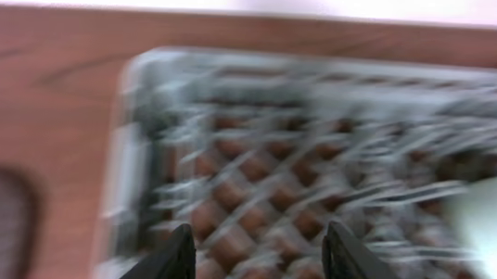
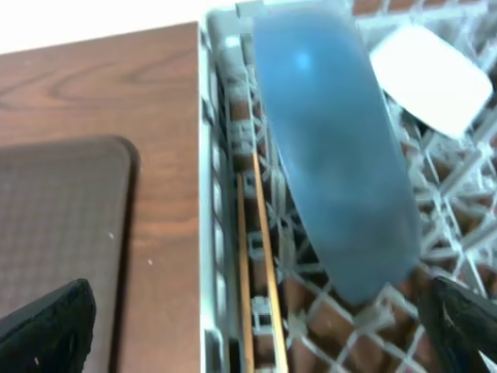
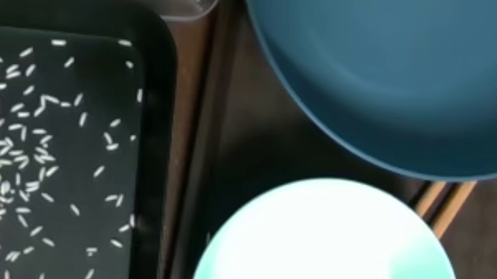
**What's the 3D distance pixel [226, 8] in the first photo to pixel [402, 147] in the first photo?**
around 27.7cm

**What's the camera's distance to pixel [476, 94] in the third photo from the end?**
around 31.5cm

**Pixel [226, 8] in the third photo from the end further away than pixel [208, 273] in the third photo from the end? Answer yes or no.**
yes

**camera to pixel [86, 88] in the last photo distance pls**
around 25.7cm

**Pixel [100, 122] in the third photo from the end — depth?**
around 33.2cm

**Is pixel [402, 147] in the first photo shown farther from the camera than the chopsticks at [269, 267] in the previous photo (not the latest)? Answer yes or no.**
yes

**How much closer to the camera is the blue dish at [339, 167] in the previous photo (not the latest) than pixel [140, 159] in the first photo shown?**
11.6cm

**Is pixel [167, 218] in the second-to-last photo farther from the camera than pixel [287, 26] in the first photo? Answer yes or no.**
no

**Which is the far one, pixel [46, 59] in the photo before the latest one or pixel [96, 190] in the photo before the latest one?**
pixel [46, 59] in the photo before the latest one

